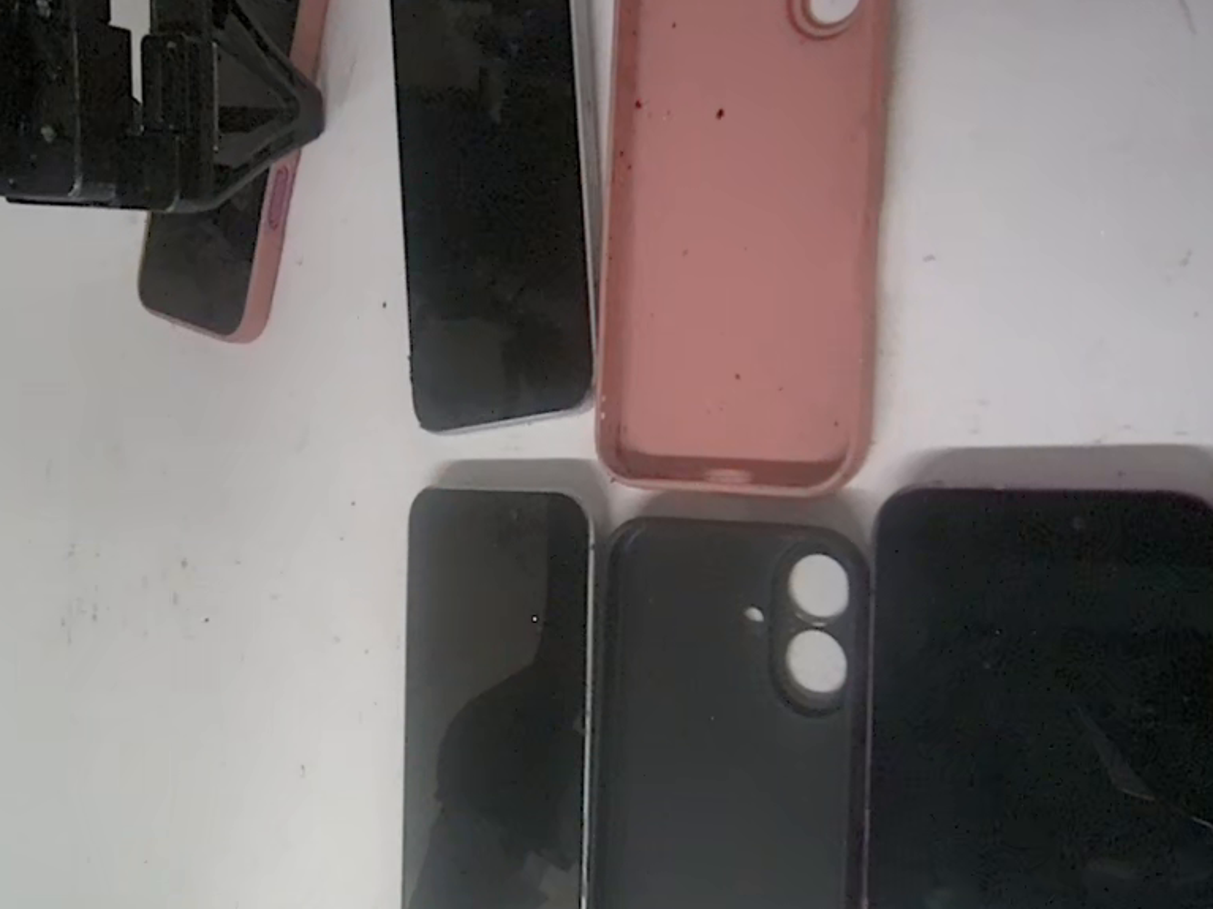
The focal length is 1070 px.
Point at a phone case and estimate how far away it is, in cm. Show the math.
Location: (742, 89)
Edges: (612, 150), (881, 164)
Size in pixels = √((881 − 612)² + (164 − 150)²) = 269 px
Physical size ≈ 7.6 cm
Distance = focal length × physical size ÷ size in pixels = 1070 × 7.6 ÷ 269 = 30.2 cm
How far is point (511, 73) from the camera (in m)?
0.322
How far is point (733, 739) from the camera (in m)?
0.278
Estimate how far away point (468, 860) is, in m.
0.328
